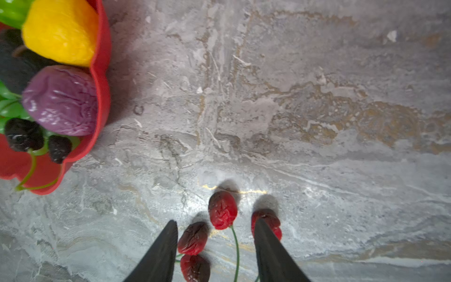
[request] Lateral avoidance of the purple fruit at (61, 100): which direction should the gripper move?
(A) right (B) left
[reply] (A) right
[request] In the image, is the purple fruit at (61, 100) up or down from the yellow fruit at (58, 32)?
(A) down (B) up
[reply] (A) down
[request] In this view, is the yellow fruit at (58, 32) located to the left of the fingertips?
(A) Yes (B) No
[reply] (A) Yes
